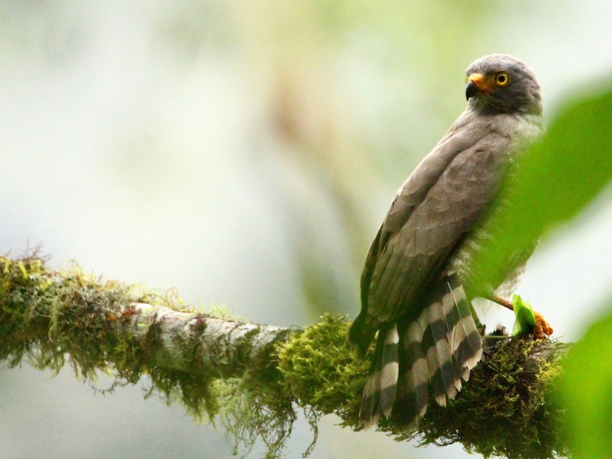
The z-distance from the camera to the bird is 1085 mm.
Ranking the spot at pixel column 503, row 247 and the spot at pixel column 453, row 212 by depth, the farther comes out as the spot at pixel column 453, row 212.
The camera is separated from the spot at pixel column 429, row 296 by 1088 mm.
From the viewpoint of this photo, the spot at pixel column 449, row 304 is 1071 mm away.
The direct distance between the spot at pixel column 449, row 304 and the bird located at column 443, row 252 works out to 49 mm.
